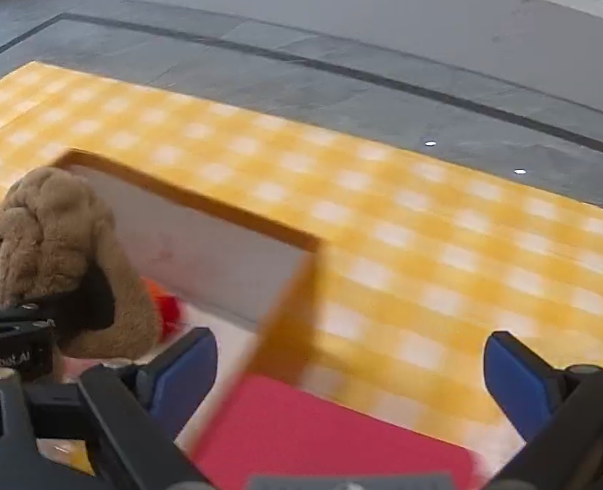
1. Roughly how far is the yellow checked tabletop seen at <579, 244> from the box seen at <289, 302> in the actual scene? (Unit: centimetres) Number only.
32.9
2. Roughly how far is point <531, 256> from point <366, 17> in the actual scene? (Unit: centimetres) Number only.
140.1
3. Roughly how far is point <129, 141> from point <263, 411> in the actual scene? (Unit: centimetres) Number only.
42.7
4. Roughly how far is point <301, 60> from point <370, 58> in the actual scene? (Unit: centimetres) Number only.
21.9
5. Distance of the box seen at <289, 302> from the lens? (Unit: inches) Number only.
11.4
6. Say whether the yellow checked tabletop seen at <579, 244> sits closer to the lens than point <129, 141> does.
yes
